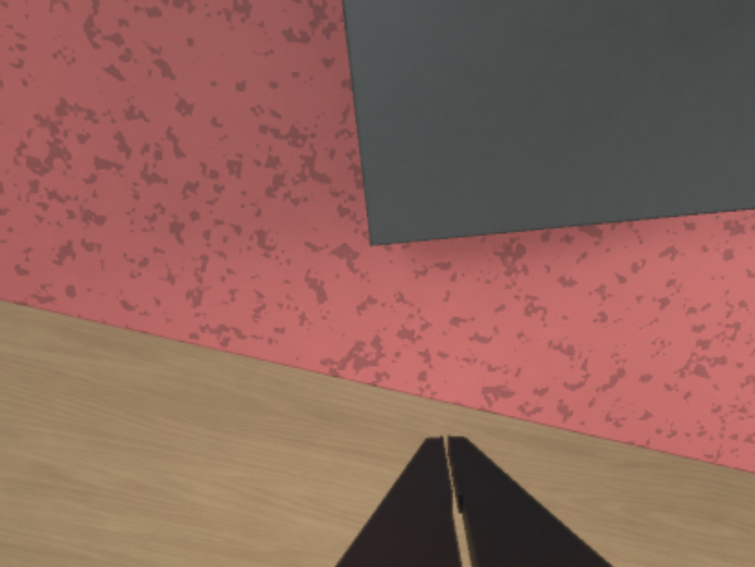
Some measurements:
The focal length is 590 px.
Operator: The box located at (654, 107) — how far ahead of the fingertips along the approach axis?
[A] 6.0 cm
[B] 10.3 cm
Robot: A
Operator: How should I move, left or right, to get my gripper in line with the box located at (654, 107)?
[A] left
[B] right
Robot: B
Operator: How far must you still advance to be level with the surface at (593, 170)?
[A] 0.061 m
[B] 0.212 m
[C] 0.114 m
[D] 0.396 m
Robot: A
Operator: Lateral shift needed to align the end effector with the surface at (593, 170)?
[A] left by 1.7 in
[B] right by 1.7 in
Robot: B
